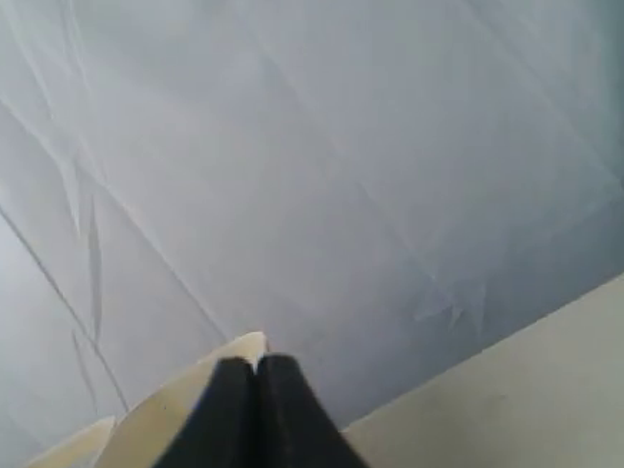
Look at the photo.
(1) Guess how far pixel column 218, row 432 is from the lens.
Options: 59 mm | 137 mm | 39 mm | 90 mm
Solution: 90 mm
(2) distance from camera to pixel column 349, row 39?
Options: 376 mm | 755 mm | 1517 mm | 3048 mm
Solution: 755 mm
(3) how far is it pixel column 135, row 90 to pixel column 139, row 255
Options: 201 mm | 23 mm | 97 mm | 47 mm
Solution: 201 mm
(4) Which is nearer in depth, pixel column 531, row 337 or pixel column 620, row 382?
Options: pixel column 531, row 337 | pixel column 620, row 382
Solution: pixel column 620, row 382
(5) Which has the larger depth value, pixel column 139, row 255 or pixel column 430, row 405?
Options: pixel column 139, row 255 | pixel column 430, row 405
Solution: pixel column 139, row 255
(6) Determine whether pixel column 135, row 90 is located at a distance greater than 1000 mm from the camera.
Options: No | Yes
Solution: No
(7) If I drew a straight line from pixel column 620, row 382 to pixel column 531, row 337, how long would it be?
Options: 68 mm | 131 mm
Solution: 131 mm
